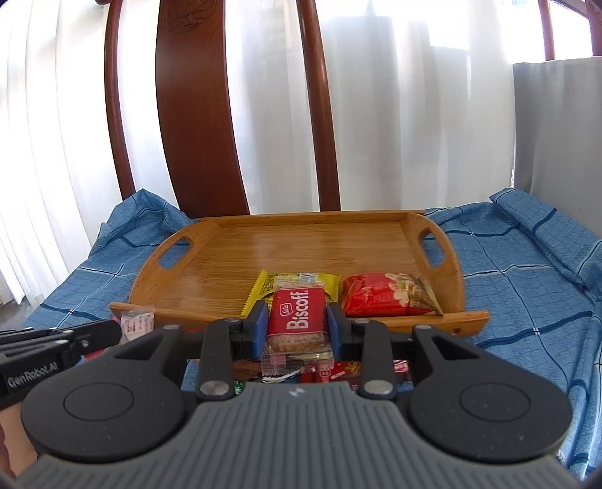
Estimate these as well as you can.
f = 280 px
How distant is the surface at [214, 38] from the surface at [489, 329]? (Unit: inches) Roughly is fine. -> 20 in
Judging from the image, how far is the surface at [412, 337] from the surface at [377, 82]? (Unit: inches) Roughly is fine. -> 17 in
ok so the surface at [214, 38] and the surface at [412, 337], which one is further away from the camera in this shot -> the surface at [214, 38]
